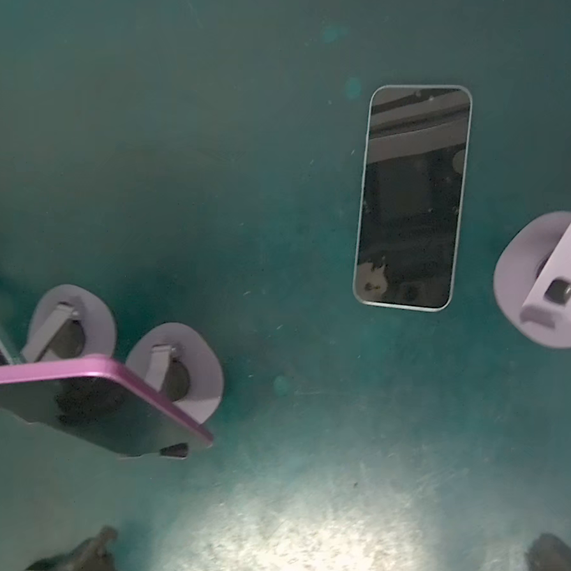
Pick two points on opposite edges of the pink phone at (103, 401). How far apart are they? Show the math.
Real size ≈ 12.6 cm
Edges: (2, 365), (212, 440)
Apparent size = √((212 - 2)² + (440 - 365)²) = 223 px
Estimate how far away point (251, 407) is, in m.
0.34
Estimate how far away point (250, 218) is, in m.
0.34
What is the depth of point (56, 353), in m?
0.36
